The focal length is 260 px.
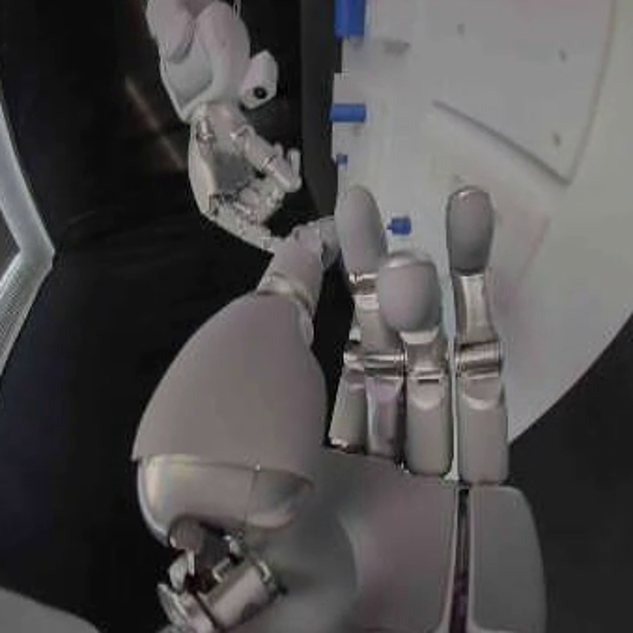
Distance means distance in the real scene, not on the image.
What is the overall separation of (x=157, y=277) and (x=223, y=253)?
32.4 cm

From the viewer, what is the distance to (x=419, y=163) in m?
0.168

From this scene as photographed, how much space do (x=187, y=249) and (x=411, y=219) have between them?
1.198 metres

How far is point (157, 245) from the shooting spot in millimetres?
1139

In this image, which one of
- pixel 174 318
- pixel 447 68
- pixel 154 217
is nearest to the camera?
pixel 447 68

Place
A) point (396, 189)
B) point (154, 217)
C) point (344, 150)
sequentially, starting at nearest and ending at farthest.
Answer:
point (396, 189)
point (344, 150)
point (154, 217)

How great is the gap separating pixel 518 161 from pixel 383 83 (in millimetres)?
153

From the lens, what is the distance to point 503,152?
9.6cm

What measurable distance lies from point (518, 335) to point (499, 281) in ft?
0.085

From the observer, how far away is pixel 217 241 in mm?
1177

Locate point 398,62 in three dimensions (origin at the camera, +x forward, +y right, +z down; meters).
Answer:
(0.160, 0.066, -0.166)

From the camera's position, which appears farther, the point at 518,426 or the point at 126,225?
the point at 126,225

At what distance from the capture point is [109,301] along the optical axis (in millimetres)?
942

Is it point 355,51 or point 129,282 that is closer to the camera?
point 355,51

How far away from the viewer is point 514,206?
0.097 metres

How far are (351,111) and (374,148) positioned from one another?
3.8cm

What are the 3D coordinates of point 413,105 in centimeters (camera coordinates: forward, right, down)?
(15.8, 7.3, -12.8)

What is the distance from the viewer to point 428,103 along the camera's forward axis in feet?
0.464

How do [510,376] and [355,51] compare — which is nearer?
[510,376]

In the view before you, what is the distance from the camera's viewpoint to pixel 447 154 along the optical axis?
0.447 feet

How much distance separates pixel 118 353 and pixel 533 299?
1.147 m

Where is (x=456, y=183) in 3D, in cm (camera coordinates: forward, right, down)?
(13.3, 8.5, -6.5)

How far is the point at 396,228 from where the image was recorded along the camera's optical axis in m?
0.204
